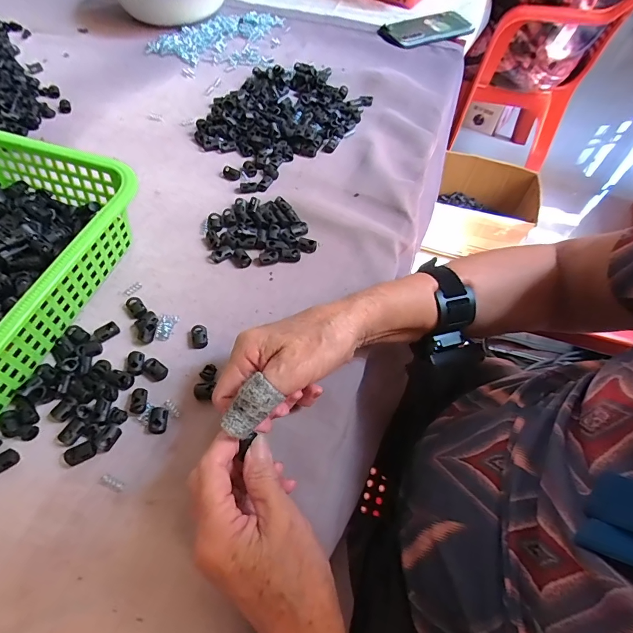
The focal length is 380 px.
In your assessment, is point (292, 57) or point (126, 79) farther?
point (292, 57)

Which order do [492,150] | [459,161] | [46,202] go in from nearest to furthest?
[46,202]
[459,161]
[492,150]

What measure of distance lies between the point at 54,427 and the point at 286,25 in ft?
2.502

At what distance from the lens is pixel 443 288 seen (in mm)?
307

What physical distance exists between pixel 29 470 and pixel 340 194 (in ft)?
1.319

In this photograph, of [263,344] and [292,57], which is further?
[292,57]

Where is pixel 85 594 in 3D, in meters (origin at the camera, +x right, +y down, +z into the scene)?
(-0.153, 0.184, 0.242)

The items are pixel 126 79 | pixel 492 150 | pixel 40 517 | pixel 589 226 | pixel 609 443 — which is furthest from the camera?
pixel 492 150

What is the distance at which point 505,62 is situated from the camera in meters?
1.077

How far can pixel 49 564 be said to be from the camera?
251mm

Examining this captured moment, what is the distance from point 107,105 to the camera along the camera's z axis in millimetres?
553

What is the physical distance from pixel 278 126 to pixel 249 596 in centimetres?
50.0

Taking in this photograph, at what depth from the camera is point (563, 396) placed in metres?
0.286

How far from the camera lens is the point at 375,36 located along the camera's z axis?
27.79 inches

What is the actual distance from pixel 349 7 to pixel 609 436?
0.915 m

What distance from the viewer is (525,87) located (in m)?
1.116

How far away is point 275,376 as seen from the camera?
9.30 inches

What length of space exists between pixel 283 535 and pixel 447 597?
147mm

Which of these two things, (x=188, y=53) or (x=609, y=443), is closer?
(x=609, y=443)

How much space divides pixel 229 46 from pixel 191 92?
149mm

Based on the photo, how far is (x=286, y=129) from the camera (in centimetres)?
49.7

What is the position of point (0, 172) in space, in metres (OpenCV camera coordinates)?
(-0.336, -0.153, 0.397)

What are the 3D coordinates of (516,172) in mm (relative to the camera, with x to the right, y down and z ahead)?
(607, -436, 1171)
